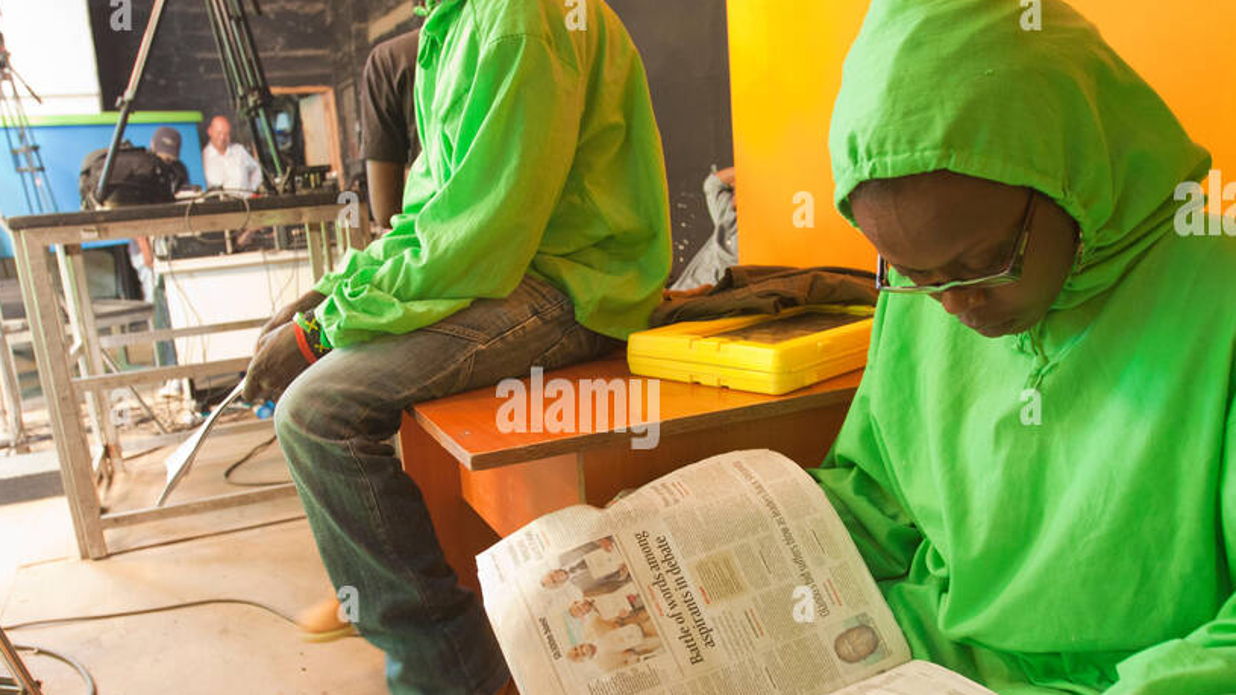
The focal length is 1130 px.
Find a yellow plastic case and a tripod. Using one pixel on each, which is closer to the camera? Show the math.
Yellow plastic case: pixel (756, 349), depth: about 135.3 cm
Tripod: pixel (220, 11), depth: about 291.9 cm
Compare the depths: 135.3 < 291.9
Answer: yellow plastic case
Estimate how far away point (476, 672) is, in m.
1.490
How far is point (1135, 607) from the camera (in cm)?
89.4
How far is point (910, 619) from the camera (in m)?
1.078
